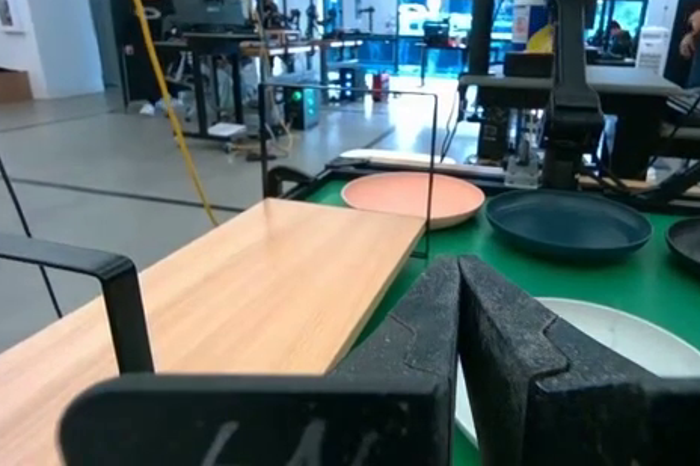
- The distance from the gripper fingertips to the white plate at [669, 358] is what?
- That's about 13.0 inches.
